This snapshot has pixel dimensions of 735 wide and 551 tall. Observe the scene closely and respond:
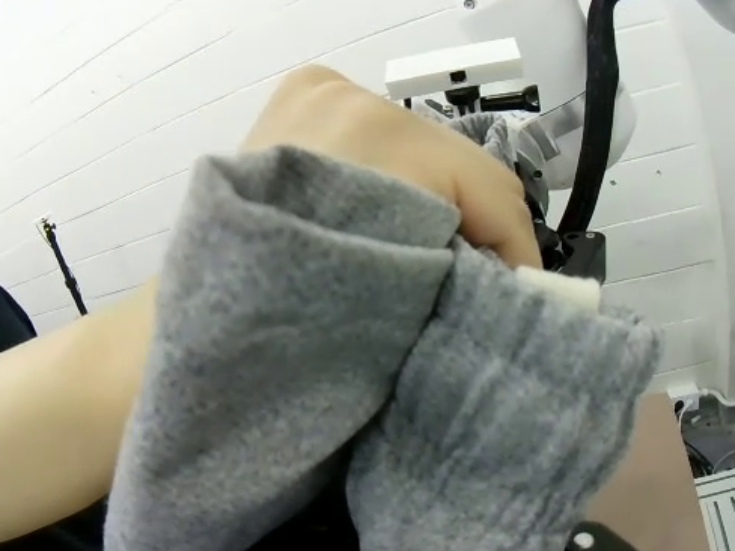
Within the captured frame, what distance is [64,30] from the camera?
1.40 meters

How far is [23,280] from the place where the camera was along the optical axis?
74.62 inches

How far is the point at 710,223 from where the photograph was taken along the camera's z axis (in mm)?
1289

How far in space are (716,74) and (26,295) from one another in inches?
98.22

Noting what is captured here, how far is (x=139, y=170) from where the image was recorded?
5.032 feet

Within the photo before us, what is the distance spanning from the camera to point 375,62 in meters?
1.26

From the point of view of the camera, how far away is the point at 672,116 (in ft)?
3.99

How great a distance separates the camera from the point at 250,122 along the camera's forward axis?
54.74 inches

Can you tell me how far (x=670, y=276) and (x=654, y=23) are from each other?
2.261ft

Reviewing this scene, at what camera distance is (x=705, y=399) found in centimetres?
149.3

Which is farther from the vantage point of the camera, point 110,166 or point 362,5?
point 110,166

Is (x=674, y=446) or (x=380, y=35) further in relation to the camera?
(x=380, y=35)

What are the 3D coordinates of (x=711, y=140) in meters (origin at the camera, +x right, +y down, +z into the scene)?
(0.907, -0.352, 1.204)

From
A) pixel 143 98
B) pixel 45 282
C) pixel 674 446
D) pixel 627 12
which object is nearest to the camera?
pixel 674 446

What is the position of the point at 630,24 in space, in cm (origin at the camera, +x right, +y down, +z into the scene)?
(66.5, -62.3, 115.7)

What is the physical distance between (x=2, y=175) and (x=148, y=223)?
720 mm

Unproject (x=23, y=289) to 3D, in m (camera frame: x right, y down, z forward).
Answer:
(-1.399, 0.055, 1.917)

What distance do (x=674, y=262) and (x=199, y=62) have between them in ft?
4.64

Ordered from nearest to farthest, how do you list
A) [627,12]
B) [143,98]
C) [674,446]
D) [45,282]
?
1. [674,446]
2. [627,12]
3. [143,98]
4. [45,282]

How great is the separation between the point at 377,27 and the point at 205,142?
57.1 cm

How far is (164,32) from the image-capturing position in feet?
4.37

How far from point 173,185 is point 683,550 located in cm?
150.4
